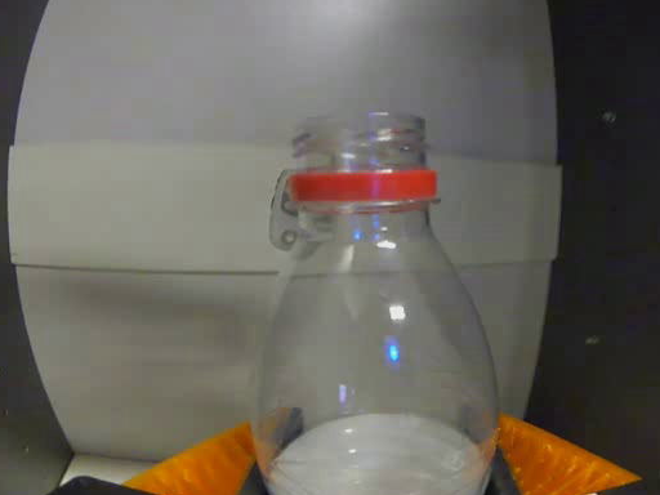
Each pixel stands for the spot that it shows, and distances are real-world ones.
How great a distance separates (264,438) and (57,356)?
0.206 m

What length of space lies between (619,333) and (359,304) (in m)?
0.223

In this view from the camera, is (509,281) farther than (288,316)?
Yes

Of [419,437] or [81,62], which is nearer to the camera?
[419,437]

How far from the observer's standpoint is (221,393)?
0.241 m

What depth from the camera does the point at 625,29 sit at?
176mm

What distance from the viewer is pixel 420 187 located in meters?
0.085

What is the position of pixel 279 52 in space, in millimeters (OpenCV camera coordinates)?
(-33, -129, 216)

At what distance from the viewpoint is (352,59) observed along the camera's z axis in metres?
0.225

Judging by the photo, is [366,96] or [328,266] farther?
[366,96]

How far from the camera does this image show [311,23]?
21.7 cm

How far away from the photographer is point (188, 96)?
21.0 centimetres

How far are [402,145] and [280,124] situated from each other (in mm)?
154

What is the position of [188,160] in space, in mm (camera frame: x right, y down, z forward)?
(-78, -52, 212)

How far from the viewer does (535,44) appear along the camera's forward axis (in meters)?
0.249

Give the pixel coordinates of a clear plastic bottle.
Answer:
[375,353]

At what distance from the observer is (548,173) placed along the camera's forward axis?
0.259 m

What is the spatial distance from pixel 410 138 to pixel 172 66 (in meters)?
0.186
